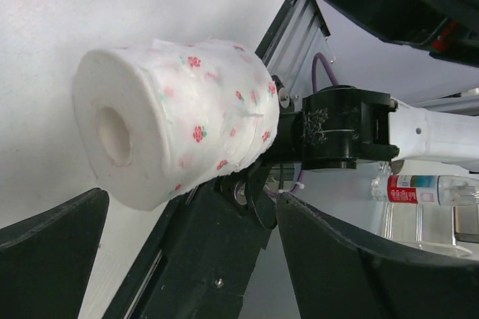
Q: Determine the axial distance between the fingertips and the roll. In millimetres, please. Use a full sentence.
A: Counting only the direction the gripper points, the roll is ahead of the jaw tips by 41 mm.
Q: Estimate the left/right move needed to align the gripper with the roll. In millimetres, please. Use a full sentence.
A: To line the gripper up with the roll, it needs to move 8 mm left.
